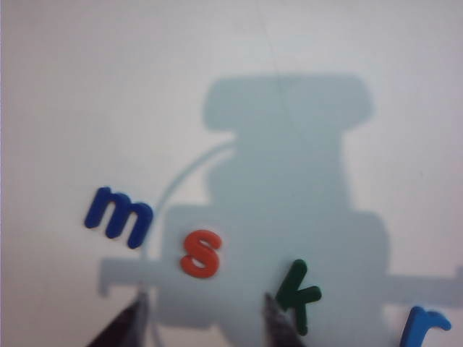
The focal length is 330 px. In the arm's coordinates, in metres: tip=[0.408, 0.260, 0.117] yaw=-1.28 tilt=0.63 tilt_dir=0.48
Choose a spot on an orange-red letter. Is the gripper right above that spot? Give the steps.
Orange-red letter: at (203, 253)
Spot straight below the gripper: (239, 255)
Offset right in the image ≈ -0.019 m
Offset up in the image ≈ 0.000 m
Image right, in the arm's axes = (cos(yaw), sin(yaw)) = (cos(-1.28), sin(-1.28)) = (0.287, -0.958)
Image up, in the arm's axes = (-sin(yaw), cos(yaw)) = (0.958, 0.287)
Move = offset right × image right + offset up × image up = -0.019 × (0.287, -0.958) + 0.000 × (0.958, 0.287) = (-0.005, 0.018) m
Goal = tip + move = (0.408, 0.260) + (-0.005, 0.018) = (0.403, 0.278) m
Length of the move = √((-0.005)² + 0.018²) = 0.019 m
Lined up (within 0.02 m)? 0.019 < 0.02, so yes
